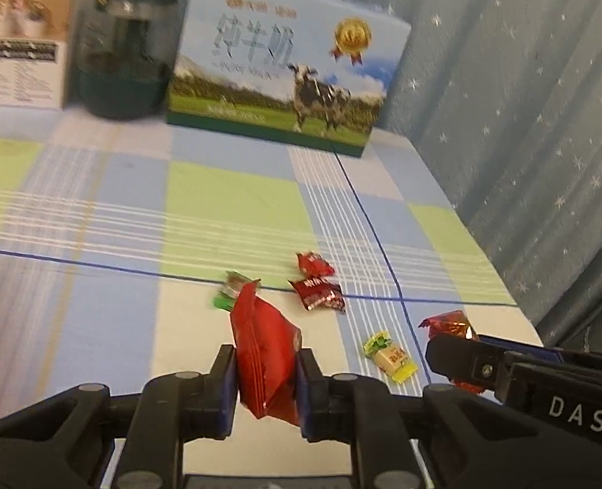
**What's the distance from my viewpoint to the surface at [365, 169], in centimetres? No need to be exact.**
about 60 centimetres

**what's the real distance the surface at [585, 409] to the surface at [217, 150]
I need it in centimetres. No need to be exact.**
about 48 centimetres

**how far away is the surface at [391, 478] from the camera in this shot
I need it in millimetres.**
about 61 millimetres

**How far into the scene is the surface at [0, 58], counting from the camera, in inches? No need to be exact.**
about 16 inches

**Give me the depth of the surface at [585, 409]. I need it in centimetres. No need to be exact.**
about 11 centimetres

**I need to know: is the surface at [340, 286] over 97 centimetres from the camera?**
no

